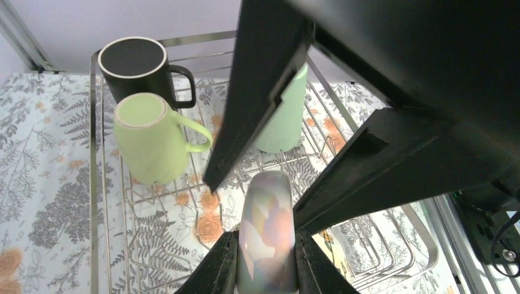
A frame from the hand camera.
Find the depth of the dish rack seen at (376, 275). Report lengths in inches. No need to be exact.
13in or so.
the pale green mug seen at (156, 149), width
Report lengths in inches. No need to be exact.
About 5in.
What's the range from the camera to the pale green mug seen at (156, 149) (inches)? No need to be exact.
I'd estimate 13in.
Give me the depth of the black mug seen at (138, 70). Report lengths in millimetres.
325mm or so.
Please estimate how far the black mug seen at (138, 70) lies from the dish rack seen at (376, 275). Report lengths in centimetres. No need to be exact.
Just about 40cm.
